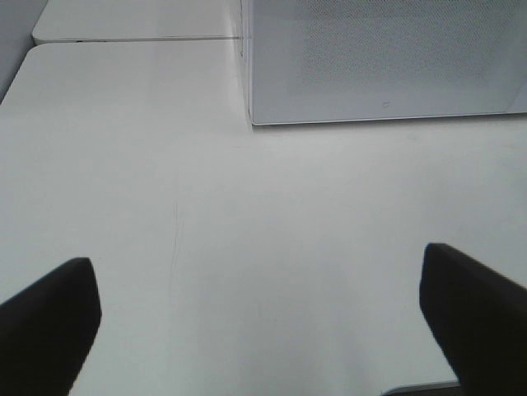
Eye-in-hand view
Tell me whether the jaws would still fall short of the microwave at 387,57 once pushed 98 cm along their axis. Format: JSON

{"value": false}

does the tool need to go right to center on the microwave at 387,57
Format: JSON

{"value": true}

